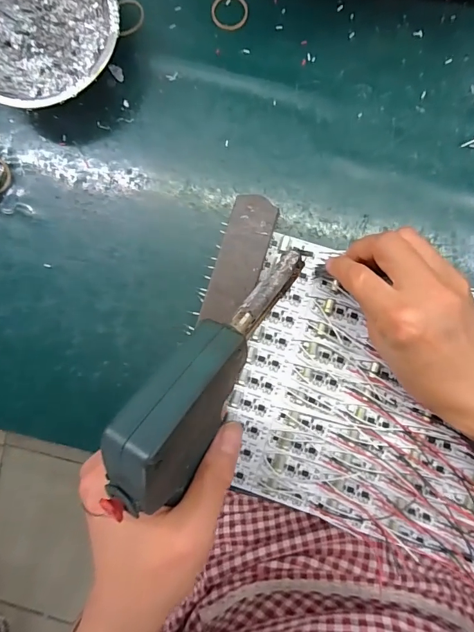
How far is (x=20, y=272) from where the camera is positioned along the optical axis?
0.317 metres

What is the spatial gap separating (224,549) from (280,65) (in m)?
0.436

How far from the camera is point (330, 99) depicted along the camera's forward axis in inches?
11.78

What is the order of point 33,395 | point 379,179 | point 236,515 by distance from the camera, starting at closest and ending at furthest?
1. point 379,179
2. point 33,395
3. point 236,515

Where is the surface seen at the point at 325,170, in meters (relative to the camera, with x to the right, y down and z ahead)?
(0.070, -0.116, 0.299)

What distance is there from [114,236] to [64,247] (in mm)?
42

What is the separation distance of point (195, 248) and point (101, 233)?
80mm

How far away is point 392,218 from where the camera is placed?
0.298 meters

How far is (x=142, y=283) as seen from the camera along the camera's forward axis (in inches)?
12.27

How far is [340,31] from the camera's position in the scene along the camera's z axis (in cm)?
29.6

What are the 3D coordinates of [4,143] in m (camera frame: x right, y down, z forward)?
(-0.195, -0.146, 0.312)

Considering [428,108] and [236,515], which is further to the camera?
[236,515]

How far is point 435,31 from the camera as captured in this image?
0.293m

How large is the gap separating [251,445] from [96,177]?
24.9 cm

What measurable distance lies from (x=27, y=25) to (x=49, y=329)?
253mm

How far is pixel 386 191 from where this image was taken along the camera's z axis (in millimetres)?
297

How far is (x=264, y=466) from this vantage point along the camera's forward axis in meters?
0.310

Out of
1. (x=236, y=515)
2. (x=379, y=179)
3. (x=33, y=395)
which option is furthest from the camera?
(x=236, y=515)

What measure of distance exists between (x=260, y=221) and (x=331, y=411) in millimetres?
153

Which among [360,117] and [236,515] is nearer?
[360,117]

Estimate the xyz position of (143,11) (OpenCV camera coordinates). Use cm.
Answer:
(-7.8, -25.4, 30.1)

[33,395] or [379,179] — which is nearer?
[379,179]

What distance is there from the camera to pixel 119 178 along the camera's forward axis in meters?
0.308
